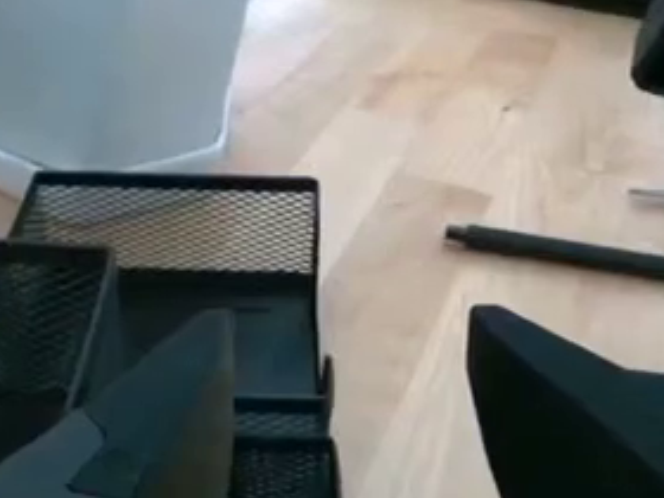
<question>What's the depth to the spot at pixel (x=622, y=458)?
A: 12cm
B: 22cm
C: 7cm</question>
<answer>C: 7cm</answer>
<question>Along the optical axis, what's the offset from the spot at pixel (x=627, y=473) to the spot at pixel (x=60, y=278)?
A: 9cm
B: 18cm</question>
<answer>A: 9cm</answer>
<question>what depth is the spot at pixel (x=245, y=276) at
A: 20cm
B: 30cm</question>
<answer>B: 30cm</answer>
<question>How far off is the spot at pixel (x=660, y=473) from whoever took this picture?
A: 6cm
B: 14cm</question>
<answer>A: 6cm</answer>
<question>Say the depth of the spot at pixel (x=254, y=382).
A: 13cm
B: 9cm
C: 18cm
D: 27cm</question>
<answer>D: 27cm</answer>
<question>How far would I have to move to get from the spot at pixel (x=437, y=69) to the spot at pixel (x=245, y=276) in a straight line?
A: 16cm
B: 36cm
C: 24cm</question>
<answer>C: 24cm</answer>
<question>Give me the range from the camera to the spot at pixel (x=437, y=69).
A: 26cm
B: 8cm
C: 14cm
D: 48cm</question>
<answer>D: 48cm</answer>
